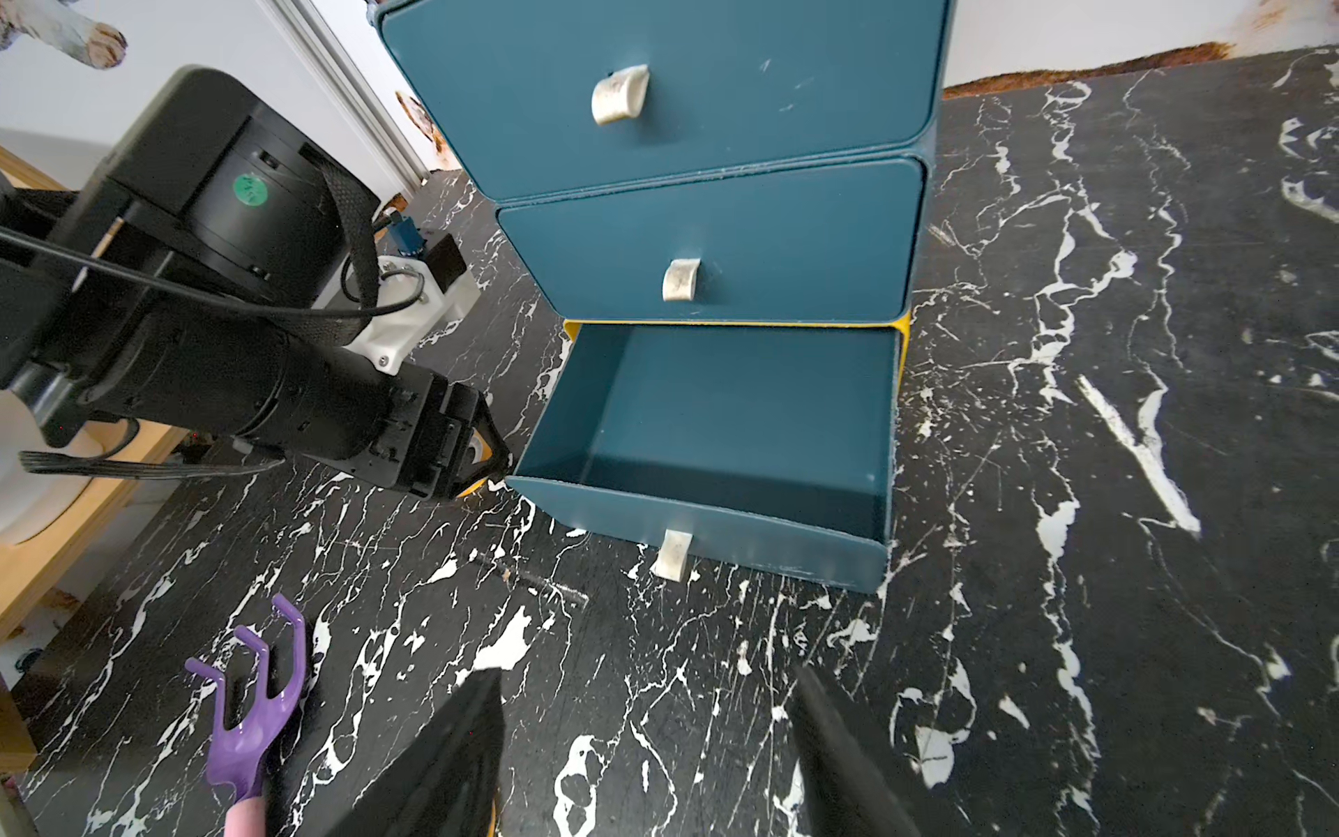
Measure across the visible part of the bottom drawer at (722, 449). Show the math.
Physical size ≈ 19.9 cm
Endpoints: (532, 436), (891, 461)
Size in the image = √((891 − 532)² + (461 − 436)²) = 360 px
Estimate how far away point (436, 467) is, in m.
0.286
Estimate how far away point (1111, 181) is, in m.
0.296
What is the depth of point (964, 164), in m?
0.346
